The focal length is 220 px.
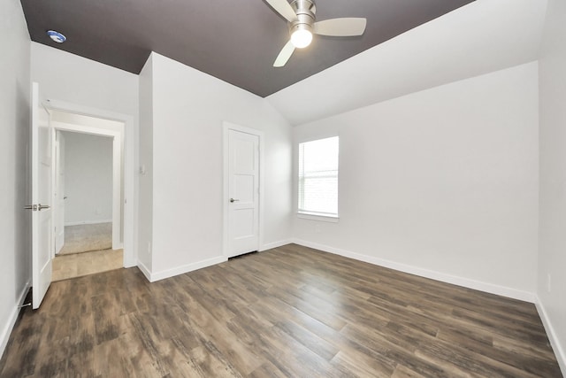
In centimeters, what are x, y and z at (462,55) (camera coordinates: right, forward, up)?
(186, 226, 139)

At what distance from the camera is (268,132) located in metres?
3.99

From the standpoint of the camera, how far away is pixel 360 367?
1379 millimetres

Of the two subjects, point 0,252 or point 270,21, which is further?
point 270,21

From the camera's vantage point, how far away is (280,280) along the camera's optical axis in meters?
2.67

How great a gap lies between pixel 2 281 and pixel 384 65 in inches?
157

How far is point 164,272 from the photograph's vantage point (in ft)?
8.76

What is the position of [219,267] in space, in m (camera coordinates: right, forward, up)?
(-0.89, 3.05, -1.11)

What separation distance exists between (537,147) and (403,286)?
6.31 feet

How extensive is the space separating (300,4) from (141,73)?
242cm

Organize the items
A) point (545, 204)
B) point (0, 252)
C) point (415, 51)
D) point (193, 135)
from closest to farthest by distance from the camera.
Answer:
point (0, 252) < point (545, 204) < point (415, 51) < point (193, 135)

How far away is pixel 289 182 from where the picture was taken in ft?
14.5

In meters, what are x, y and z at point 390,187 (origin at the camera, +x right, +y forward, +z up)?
(1.53, 3.10, 0.03)

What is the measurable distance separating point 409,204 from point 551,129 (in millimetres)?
1438

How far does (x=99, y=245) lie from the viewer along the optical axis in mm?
4035

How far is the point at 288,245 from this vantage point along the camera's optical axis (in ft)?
13.9

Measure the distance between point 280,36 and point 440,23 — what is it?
154cm

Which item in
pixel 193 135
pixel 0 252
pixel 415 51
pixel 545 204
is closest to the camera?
pixel 0 252

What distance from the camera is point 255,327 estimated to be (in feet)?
5.79

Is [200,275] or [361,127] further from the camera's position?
[361,127]

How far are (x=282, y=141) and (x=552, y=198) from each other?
348 centimetres

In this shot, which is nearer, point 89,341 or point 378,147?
point 89,341

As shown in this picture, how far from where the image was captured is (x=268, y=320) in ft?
6.11
